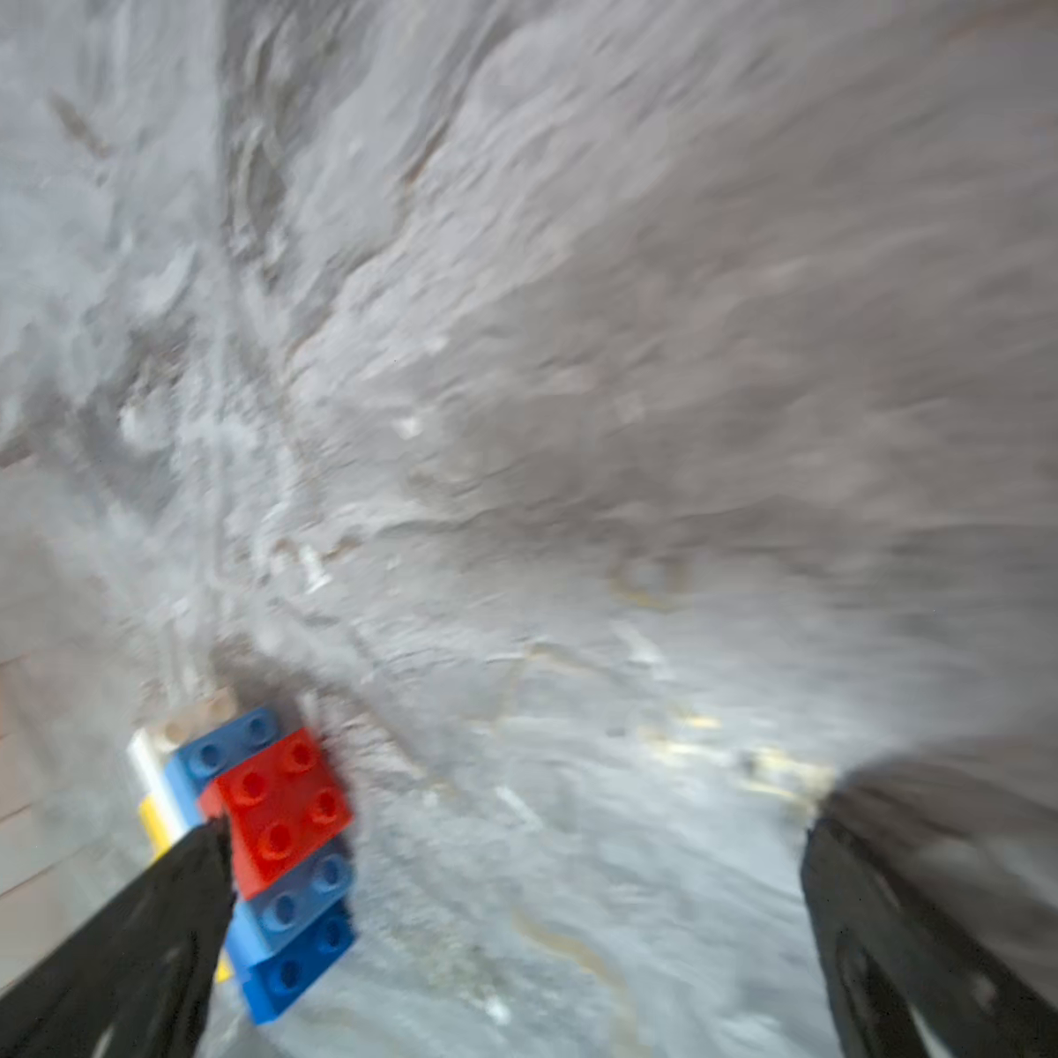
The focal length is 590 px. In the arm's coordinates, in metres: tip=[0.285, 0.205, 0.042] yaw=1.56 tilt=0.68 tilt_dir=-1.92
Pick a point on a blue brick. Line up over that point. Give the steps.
Blue brick: pixel (203, 758)
Where the gripper would land: (623, 753)
Error right in the picture ≈ -0.129 m
Error up in the picture ≈ -0.040 m
Picture right, in the arm's axes = (cos(yaw), sin(yaw)) = (cos(1.56), sin(1.56)) = (0.011, 1.000)
Picture up, in the arm's axes = (-sin(yaw), cos(yaw)) = (-1.000, 0.011)
Move = error right × picture right + error up × picture up = -0.129 × (0.011, 1.000) + (-0.040) × (-1.000, 0.011) = (0.039, -0.129) m
Goal = tip + move = (0.285, 0.205) + (0.039, -0.129) = (0.324, 0.076) m
Length of the move = √(0.039² + (-0.129)²) = 0.135 m
Lined up before moving (within 0.02 m)? 0.135 ≥ 0.02, so no
